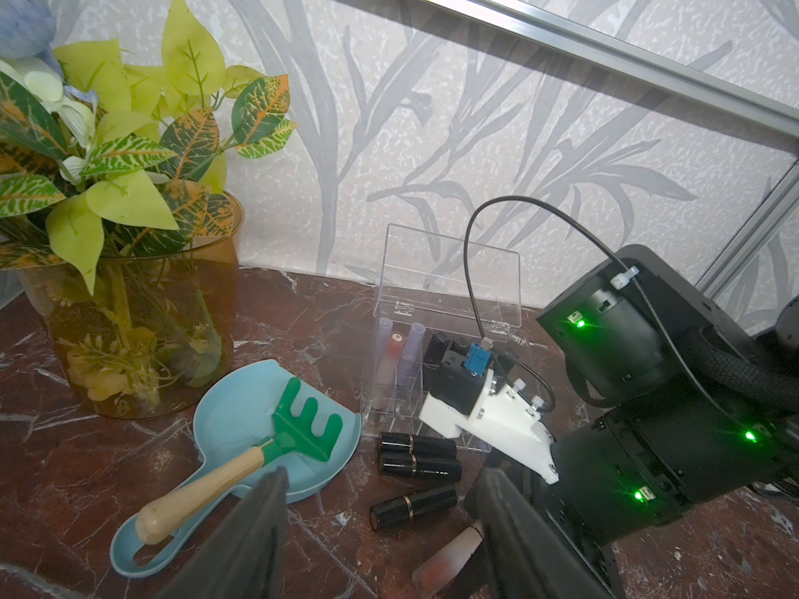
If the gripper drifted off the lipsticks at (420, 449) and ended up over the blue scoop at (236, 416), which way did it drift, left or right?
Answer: left
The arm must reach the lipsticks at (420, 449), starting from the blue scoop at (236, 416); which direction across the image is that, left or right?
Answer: right
